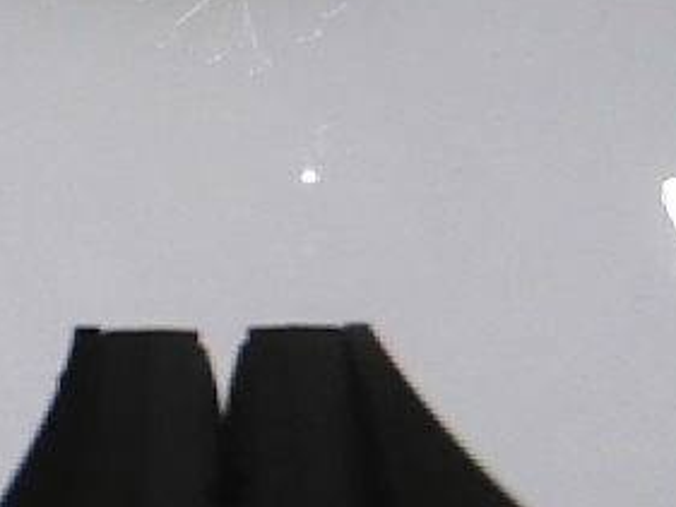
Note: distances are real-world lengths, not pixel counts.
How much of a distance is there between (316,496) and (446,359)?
0.26 metres

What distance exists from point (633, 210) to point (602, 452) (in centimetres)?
11.0

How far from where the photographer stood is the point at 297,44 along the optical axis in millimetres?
503

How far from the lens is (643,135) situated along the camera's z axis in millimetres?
449

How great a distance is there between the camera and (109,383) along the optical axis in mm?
104

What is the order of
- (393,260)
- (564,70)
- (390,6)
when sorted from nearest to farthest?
(393,260) < (564,70) < (390,6)

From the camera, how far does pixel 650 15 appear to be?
520mm

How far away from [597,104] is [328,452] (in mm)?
386

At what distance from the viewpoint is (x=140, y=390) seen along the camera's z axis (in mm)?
103

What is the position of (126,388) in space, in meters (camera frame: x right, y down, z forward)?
(-0.018, 0.012, 0.103)

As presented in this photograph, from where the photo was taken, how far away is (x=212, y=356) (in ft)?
1.17

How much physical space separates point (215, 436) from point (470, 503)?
22mm

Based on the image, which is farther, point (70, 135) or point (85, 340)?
point (70, 135)

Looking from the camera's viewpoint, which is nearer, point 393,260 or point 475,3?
point 393,260

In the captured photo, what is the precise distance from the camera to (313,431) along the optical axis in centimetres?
10.1

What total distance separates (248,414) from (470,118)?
0.36 meters

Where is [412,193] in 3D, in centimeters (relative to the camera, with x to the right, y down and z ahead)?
(2.6, -2.1, 42.0)

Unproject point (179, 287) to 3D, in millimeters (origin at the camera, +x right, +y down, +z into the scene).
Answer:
(-51, 11, 379)

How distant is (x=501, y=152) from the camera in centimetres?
43.9

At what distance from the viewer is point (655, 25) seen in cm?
51.4

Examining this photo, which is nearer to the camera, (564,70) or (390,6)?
(564,70)

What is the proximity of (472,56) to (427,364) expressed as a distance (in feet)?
0.59

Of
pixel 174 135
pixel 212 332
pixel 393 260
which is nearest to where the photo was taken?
pixel 212 332
